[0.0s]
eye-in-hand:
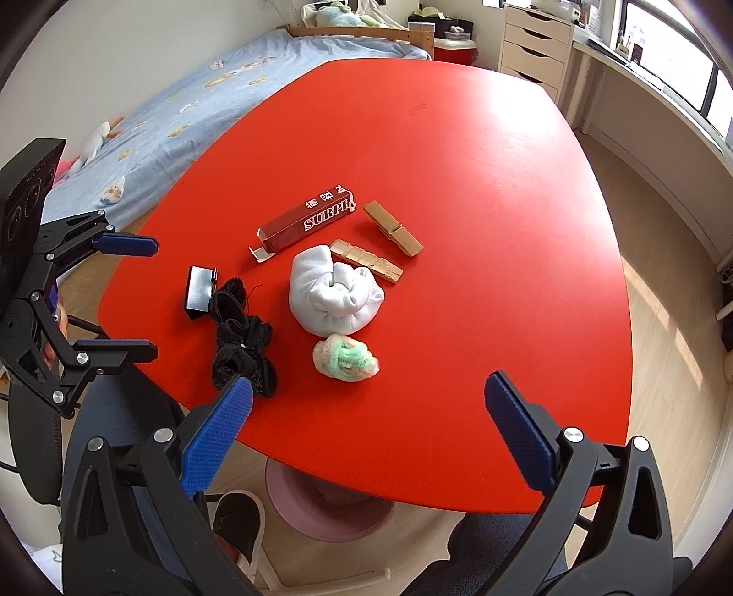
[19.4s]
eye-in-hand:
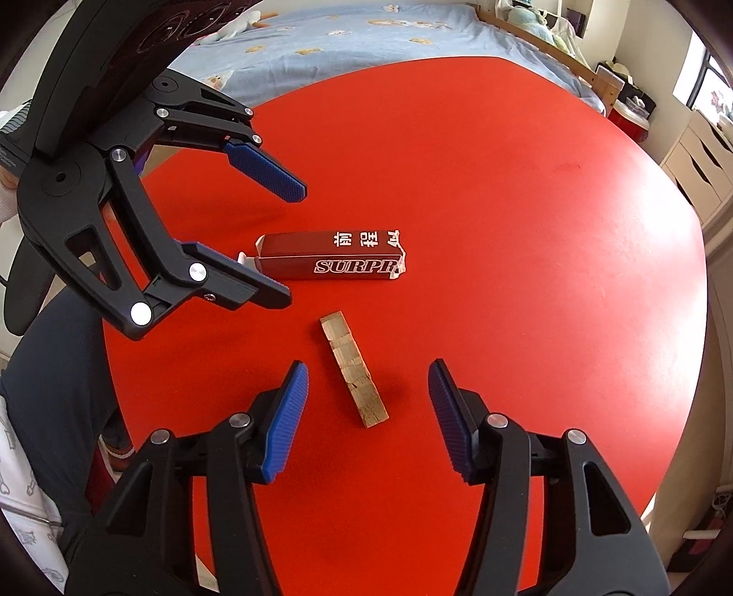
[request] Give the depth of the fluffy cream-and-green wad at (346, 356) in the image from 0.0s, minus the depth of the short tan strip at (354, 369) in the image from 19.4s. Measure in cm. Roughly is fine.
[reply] 2 centimeters
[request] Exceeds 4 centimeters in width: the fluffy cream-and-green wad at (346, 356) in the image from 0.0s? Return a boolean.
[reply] false
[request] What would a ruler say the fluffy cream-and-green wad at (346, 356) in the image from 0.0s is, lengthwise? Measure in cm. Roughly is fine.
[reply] 4 centimeters
